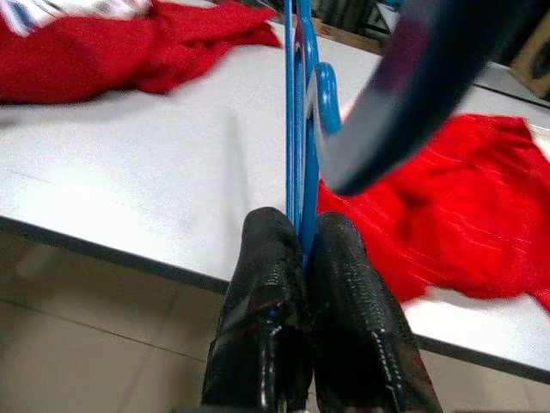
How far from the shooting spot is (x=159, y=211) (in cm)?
26.4

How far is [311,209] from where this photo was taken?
0.077 meters

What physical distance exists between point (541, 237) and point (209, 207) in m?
0.300

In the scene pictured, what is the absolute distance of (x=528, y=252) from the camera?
298 millimetres

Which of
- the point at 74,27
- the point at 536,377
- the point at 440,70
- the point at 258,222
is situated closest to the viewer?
the point at 440,70

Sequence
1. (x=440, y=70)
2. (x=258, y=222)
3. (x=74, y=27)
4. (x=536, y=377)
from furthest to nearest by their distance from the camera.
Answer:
(x=74, y=27) > (x=536, y=377) > (x=258, y=222) > (x=440, y=70)

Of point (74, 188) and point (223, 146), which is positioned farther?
point (223, 146)

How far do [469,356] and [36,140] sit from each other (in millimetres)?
367

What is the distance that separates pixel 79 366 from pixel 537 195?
92.8 cm

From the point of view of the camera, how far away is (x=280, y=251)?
0.228ft

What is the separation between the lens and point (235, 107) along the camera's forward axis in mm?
417

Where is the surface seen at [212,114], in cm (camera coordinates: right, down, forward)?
(-6.6, -10.0, 39.1)

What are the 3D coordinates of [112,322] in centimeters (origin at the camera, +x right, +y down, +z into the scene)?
(-40.6, 30.1, 88.9)

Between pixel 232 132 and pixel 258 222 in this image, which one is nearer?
pixel 258 222

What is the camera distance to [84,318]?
87.8 centimetres

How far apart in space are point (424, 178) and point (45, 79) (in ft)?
1.140

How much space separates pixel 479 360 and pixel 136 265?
245 millimetres

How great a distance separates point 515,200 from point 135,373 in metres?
0.842

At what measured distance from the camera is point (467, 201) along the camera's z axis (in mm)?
317

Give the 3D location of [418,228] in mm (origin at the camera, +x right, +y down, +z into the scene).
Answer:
(107, 18, 254)

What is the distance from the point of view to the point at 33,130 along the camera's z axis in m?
0.293

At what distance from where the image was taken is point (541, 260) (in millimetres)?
299

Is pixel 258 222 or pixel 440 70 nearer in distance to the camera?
pixel 440 70
